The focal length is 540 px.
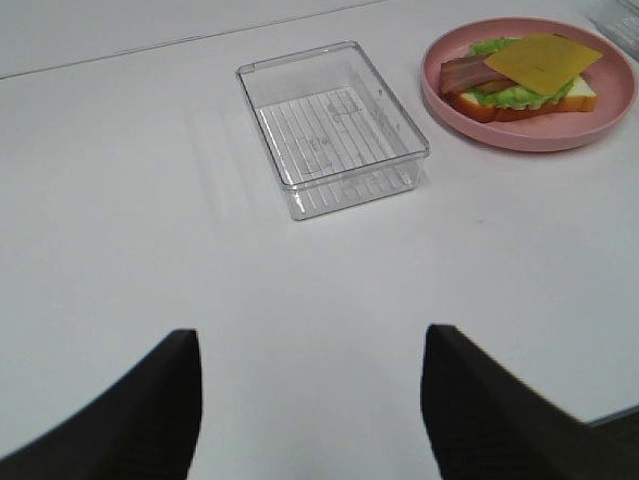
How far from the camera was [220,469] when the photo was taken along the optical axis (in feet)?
1.129

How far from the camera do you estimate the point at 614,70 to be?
0.559 metres

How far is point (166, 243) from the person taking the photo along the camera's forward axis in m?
0.465

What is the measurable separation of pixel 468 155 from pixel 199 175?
0.857 ft

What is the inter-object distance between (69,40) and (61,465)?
74.1cm

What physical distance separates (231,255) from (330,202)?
0.099 metres

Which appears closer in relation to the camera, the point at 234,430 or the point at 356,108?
the point at 234,430

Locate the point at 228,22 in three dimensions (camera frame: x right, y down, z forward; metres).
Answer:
(-0.120, -0.287, 0.700)

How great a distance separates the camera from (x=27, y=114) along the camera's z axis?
1.933ft

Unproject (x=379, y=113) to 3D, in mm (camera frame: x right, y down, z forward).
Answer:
(63, -132, 561)

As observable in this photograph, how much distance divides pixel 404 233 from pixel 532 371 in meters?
0.148

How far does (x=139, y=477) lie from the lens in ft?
0.268

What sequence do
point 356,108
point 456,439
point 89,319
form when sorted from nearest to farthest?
point 456,439
point 89,319
point 356,108

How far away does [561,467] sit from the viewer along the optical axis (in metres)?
0.068

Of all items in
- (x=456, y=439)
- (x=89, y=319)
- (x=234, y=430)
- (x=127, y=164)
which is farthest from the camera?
(x=127, y=164)

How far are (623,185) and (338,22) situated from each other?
1.294 feet

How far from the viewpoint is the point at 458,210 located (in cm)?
47.7

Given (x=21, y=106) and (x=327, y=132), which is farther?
(x=21, y=106)

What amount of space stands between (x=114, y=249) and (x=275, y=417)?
0.685ft

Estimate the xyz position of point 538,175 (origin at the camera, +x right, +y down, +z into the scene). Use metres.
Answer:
(0.201, -0.059, 0.500)

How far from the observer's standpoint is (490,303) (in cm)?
41.4

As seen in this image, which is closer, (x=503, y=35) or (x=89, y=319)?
(x=89, y=319)

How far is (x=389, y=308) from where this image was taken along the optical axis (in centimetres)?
41.4
